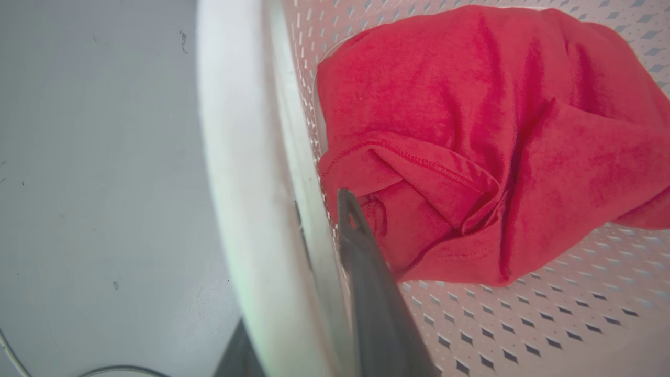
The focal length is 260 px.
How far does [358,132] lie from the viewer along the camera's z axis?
6.80 inches

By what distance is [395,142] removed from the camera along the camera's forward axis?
6.22 inches

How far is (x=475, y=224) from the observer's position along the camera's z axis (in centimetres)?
16.2

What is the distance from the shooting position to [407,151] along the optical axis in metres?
0.156
